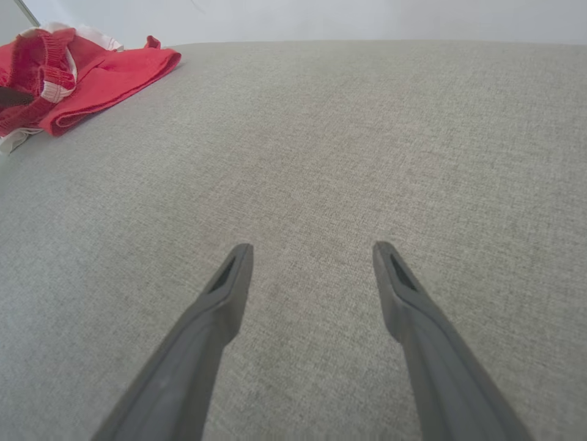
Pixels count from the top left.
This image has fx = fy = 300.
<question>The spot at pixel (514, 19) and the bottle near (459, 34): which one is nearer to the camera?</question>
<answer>not in frame</answer>
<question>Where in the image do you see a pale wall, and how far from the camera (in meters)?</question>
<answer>(359, 19), 0.460 m</answer>
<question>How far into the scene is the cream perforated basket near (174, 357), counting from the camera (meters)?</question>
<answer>no cream perforated basket in view</answer>
